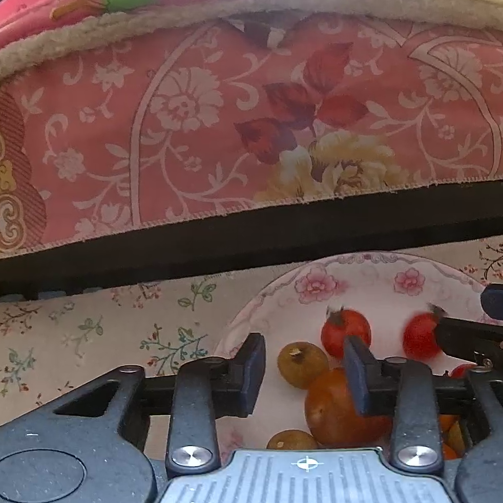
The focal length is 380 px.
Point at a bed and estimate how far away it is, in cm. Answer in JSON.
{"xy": [308, 114], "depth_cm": 21.7}
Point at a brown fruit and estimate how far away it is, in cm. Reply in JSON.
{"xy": [301, 365], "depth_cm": 19.1}
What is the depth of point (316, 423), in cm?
16.2
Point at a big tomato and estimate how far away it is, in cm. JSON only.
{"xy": [339, 414], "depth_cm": 16.0}
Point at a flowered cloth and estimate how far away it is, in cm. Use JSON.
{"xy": [52, 334], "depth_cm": 23.1}
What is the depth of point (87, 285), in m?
0.261
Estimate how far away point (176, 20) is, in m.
0.178
